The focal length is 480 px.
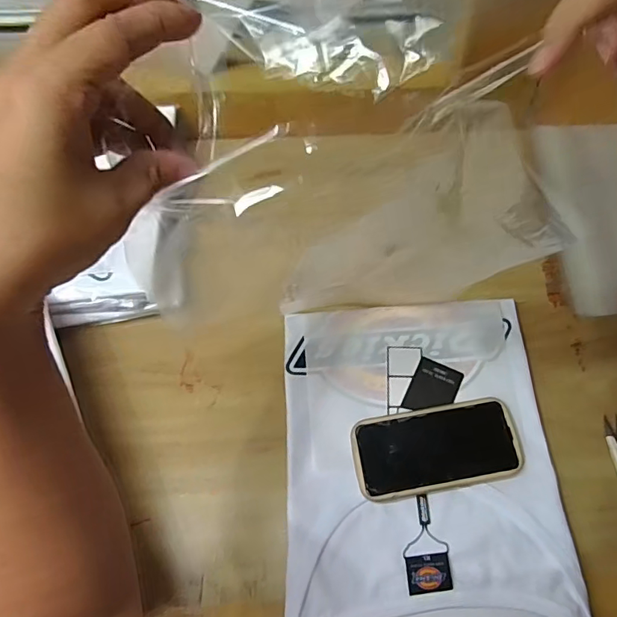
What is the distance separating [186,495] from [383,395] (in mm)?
220

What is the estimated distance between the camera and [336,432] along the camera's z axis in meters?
0.462

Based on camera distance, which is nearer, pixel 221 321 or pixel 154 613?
pixel 154 613

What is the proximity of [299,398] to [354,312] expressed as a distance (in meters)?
0.115

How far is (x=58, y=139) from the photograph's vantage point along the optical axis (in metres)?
0.182

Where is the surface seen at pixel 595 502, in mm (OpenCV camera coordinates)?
(284, 193, 417)

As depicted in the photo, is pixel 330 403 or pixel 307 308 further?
pixel 307 308

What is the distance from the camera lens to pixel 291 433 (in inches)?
18.24

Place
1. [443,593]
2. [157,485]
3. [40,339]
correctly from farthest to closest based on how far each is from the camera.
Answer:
[157,485]
[443,593]
[40,339]

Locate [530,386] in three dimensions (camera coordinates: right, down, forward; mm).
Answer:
(235, 84, 470)

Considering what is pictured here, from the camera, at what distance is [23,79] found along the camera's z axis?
0.181m

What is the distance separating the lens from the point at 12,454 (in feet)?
0.696

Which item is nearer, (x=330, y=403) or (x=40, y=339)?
(x=40, y=339)

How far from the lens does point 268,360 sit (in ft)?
1.722

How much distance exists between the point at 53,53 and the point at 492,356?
0.435 meters

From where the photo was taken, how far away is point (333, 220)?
1.670 ft

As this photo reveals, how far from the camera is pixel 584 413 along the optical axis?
0.455m

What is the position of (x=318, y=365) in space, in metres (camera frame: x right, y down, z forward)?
(0.012, 0.063, 0.500)

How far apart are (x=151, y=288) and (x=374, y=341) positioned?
24.5 cm

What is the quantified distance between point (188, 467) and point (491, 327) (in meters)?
0.349

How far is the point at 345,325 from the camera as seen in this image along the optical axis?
20.55 inches

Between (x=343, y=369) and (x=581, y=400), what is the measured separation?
0.829 feet

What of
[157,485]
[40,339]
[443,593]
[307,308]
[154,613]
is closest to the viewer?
[40,339]
